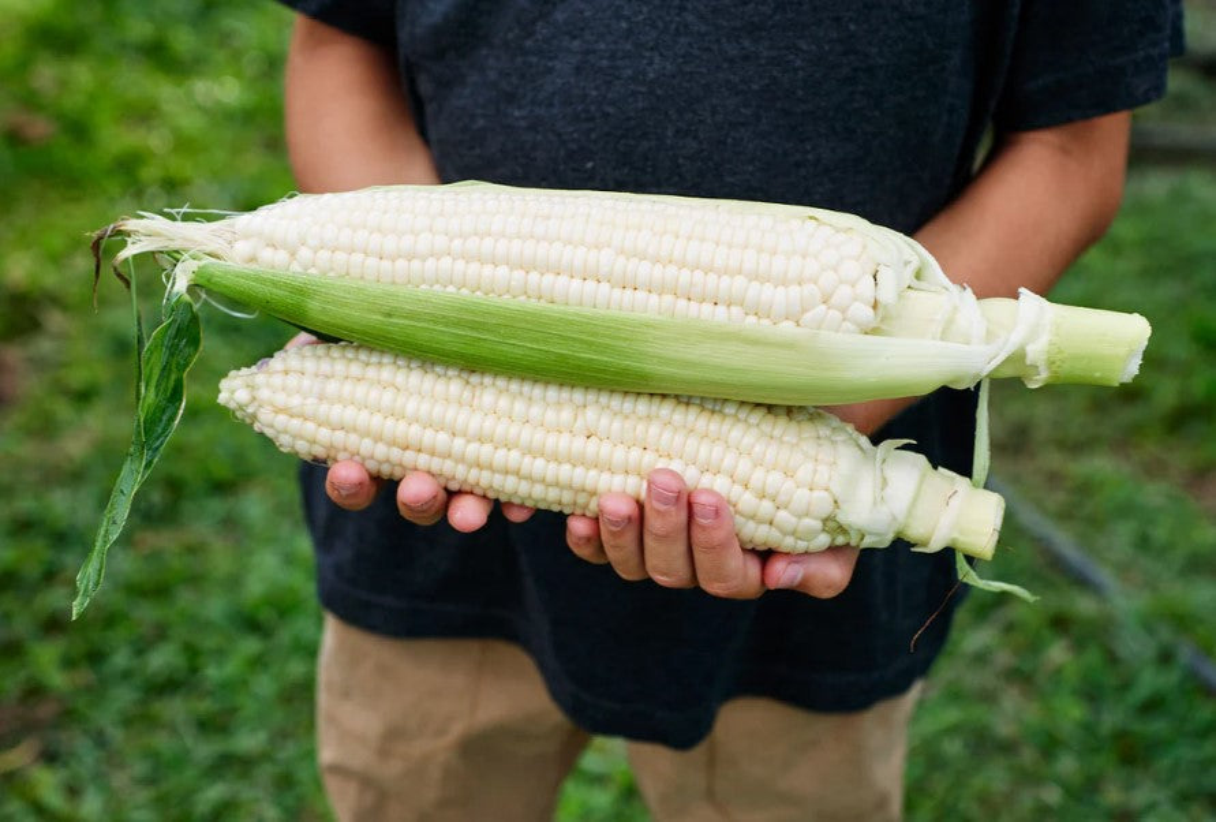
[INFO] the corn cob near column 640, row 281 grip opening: 2.0 inches
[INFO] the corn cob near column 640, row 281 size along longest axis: 11.1 inches
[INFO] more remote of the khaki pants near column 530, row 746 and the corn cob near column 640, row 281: The khaki pants
